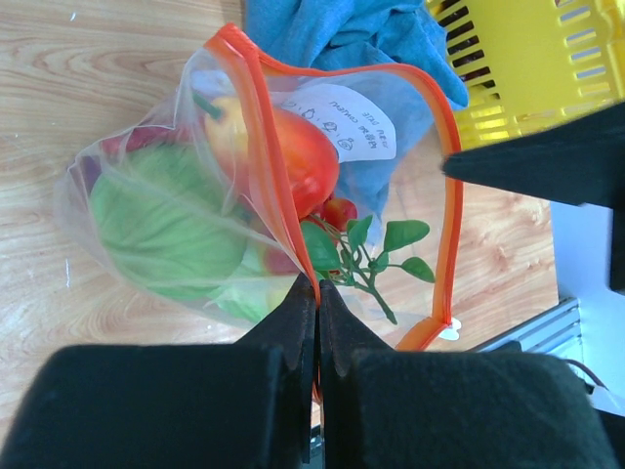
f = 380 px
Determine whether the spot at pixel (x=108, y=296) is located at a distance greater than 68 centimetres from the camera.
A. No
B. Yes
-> A
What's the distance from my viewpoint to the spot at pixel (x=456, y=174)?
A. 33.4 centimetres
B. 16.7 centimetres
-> B
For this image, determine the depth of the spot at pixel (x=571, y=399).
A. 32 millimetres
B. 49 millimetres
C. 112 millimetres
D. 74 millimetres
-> A
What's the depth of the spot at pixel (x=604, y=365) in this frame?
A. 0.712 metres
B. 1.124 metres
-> A
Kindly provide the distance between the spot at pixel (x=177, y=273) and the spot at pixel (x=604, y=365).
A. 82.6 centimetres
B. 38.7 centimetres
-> A
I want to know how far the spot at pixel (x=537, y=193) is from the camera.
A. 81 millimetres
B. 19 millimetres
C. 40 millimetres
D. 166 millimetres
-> D
